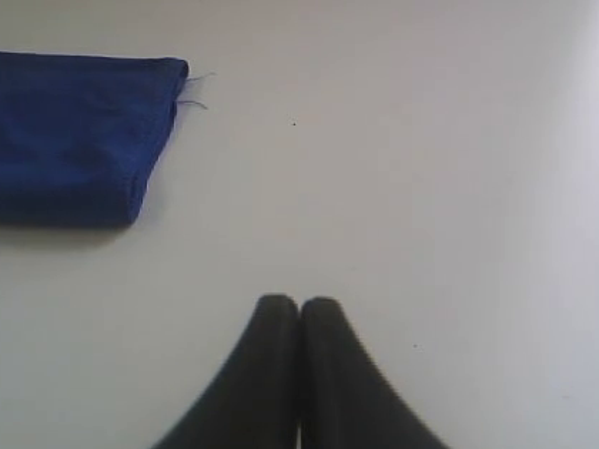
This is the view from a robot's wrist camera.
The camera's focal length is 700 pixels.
[request] Which one's further back, pixel (123, 301) or pixel (566, 20)?
[reply] Pixel (566, 20).
[request] More than 15 centimetres between the camera and pixel (54, 435)? (Y/N)
[reply] Y.
[request] camera-to-pixel (170, 81) minus camera-to-pixel (584, 233)?
[reply] 8.7 centimetres.
[request] Guess how far pixel (183, 371) is from the lens.
[reply] 31.0 centimetres.
[request] the depth at pixel (42, 404)?
[reply] 29.6 centimetres.
